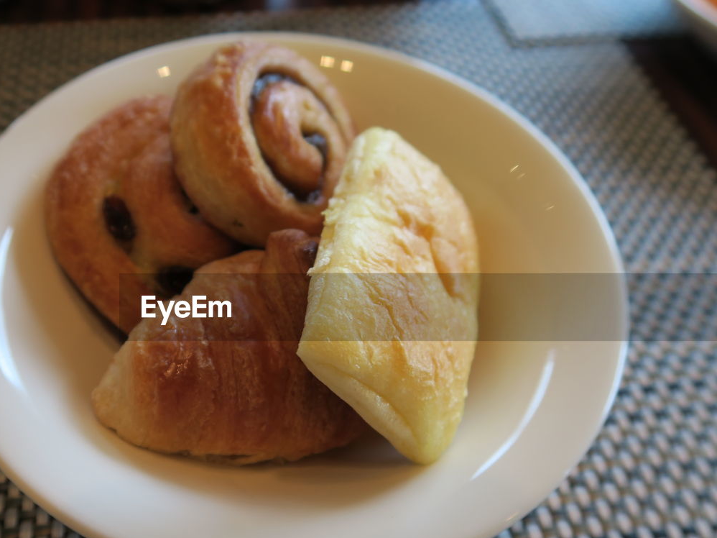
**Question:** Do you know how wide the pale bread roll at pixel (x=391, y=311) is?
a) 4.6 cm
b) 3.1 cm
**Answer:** a)

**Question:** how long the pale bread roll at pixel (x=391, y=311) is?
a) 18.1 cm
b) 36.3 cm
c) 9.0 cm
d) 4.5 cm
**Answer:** c)

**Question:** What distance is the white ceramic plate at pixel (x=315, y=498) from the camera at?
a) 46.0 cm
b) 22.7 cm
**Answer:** b)

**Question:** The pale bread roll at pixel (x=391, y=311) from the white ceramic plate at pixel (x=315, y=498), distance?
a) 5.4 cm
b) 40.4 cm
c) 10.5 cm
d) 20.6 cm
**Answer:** a)

